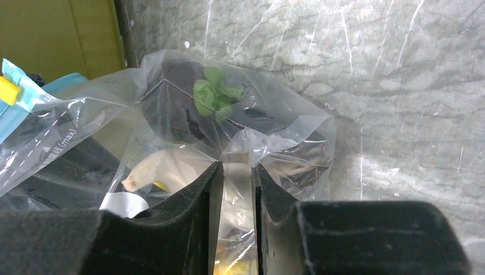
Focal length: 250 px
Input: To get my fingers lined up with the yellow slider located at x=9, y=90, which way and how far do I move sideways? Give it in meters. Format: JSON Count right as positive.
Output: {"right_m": -0.127}
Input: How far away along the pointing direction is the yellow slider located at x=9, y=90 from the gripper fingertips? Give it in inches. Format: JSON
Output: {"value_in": 1.0}
